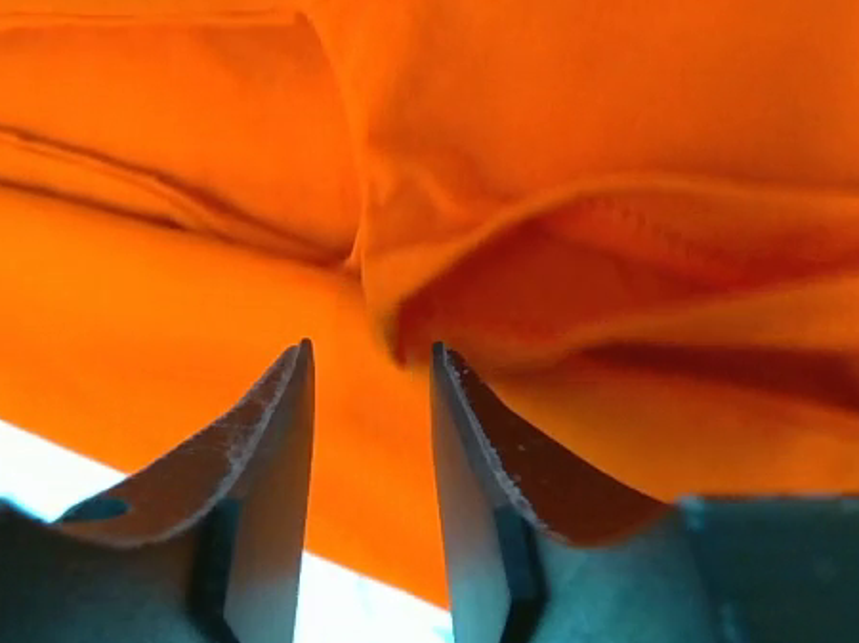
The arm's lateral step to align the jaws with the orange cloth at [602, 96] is 47 millimeters right.
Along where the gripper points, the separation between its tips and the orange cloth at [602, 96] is 41 millimeters.
